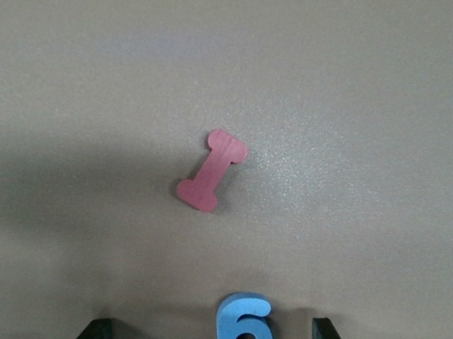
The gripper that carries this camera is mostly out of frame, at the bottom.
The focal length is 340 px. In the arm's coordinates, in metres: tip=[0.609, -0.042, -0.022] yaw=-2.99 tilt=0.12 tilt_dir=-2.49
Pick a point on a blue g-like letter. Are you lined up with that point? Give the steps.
Blue g-like letter: pixel (241, 312)
Where the gripper would land: (212, 324)
Offset right in the image ≈ 0.011 m
Offset up in the image ≈ 0.014 m
Image right, in the arm's axes = (cos(yaw), sin(yaw)) = (cos(-2.99), sin(-2.99)) = (-0.989, -0.151)
Image up, in the arm's axes = (-sin(yaw), cos(yaw)) = (0.151, -0.989)
Move = offset right * image right + offset up * image up = 0.011 * (-0.989, -0.151) + 0.014 * (0.151, -0.989) = (-0.009, -0.016) m
Target = tip + move = (0.609, -0.042) + (-0.009, -0.016) = (0.600, -0.058) m
Length of the move = sqrt((-0.009)^2 + (-0.016)^2) = 0.018 m
Lined up (within 0.02 m)? 0.018 < 0.02, so yes
